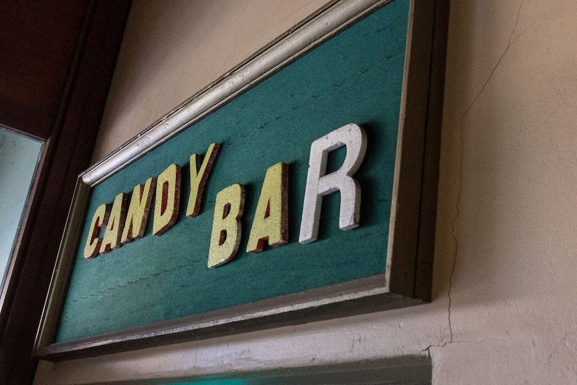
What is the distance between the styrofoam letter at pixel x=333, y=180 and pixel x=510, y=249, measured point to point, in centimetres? 30.5 centimetres
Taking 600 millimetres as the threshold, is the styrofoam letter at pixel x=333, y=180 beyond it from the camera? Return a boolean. true
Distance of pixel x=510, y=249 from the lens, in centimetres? 121.7 centimetres
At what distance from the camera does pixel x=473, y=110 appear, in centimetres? 133.1 centimetres
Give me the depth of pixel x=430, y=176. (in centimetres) 132.3 centimetres
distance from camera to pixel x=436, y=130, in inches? 53.2 inches
